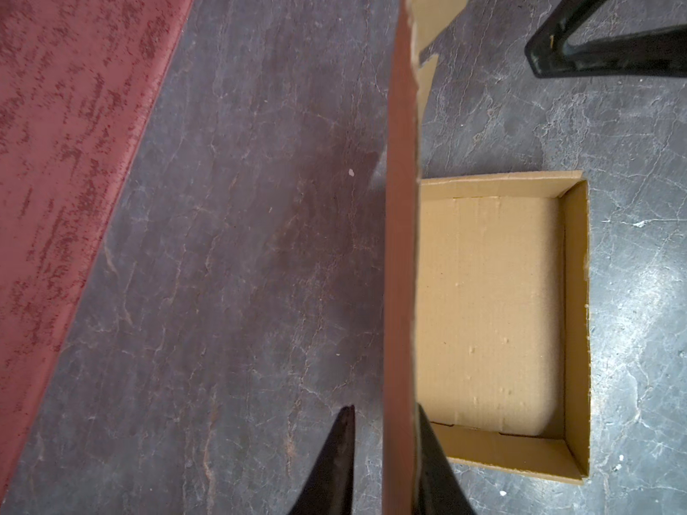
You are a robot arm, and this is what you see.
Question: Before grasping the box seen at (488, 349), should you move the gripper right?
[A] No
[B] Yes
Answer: B

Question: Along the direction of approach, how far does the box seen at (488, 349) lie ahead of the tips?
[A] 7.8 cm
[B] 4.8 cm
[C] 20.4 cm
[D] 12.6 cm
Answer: D

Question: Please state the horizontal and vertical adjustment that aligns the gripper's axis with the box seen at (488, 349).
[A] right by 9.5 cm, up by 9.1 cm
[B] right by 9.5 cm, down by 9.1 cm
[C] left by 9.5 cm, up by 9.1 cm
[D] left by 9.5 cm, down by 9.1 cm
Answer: B

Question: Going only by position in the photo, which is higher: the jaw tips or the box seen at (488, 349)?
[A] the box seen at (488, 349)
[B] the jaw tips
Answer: A

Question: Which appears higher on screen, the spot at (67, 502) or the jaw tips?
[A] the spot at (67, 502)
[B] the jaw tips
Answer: B

